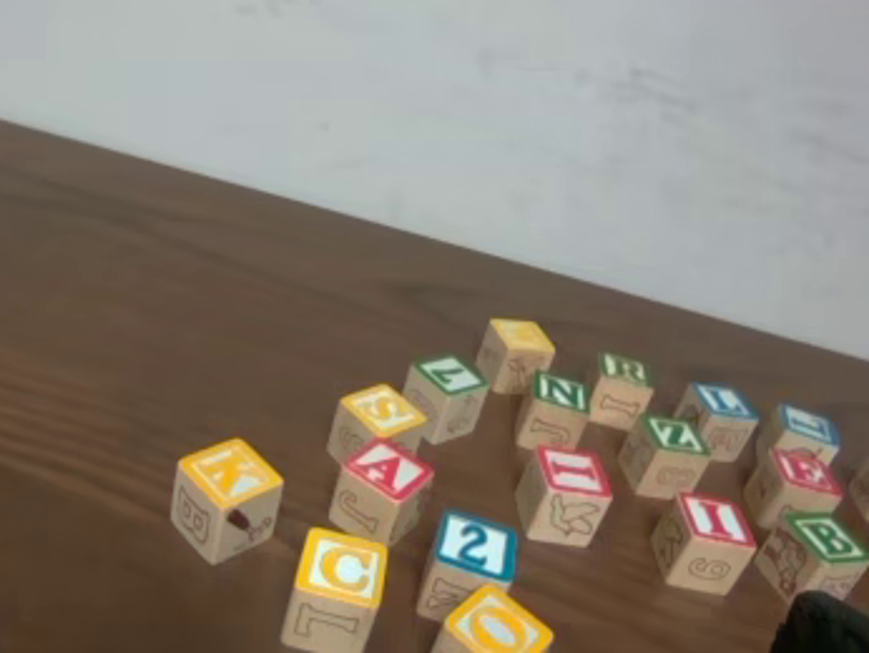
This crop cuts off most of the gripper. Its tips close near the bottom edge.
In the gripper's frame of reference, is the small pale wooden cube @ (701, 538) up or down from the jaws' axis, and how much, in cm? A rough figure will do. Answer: down: 15 centimetres
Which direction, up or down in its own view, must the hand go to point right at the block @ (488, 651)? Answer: down
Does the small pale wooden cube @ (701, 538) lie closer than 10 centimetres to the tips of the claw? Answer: no
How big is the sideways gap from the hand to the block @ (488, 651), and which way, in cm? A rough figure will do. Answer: right: 4 centimetres
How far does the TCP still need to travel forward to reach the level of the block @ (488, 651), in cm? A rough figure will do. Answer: 13 centimetres
